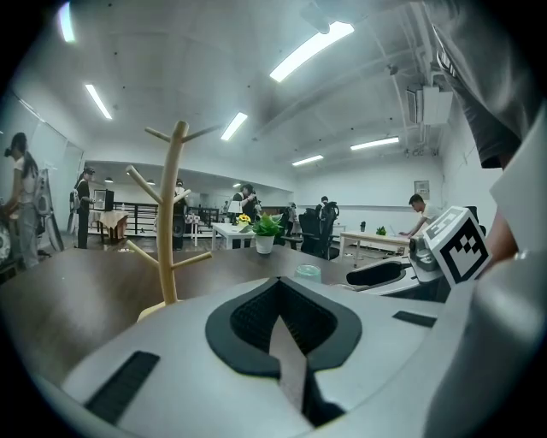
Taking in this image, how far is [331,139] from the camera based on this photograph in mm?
3466

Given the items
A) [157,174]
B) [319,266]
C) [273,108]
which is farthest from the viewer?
[157,174]

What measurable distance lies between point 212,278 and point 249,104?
3674mm

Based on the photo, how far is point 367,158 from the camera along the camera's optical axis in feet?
12.404

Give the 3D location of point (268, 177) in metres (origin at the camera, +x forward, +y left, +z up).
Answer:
(5.309, 0.269, 1.622)

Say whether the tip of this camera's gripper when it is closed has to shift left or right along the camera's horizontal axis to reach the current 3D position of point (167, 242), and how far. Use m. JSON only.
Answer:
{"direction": "left", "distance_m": 0.157}

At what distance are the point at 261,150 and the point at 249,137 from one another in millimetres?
845

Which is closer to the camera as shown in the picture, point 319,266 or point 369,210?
point 319,266

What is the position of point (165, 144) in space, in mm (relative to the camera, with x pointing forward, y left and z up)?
(2833, 3250, 2126)

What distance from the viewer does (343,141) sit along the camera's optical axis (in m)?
3.392

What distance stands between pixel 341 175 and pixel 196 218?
5024 mm

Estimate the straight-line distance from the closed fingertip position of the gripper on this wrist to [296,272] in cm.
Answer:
18.0

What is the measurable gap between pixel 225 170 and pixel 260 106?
236.5 cm

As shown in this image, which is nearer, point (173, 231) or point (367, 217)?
point (173, 231)

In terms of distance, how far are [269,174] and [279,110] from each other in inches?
108.92

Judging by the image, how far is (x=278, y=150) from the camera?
4.488 meters

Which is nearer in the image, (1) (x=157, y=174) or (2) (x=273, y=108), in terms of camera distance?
(2) (x=273, y=108)

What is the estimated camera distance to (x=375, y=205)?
12.039 feet

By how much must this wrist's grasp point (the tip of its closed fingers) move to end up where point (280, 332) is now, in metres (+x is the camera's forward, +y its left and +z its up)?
(0.092, -0.003, -0.175)

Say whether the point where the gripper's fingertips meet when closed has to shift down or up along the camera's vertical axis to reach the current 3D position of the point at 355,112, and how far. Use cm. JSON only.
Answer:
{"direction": "up", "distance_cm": 248.0}

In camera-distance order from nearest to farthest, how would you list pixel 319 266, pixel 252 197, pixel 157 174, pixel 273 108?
pixel 319 266
pixel 252 197
pixel 273 108
pixel 157 174

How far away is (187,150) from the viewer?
10.833ft

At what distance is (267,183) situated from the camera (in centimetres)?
528.7

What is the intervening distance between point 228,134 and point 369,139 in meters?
3.902

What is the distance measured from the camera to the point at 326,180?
16.326 ft

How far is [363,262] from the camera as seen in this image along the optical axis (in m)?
2.590

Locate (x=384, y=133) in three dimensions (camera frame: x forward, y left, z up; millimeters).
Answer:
(2529, -2975, 2242)
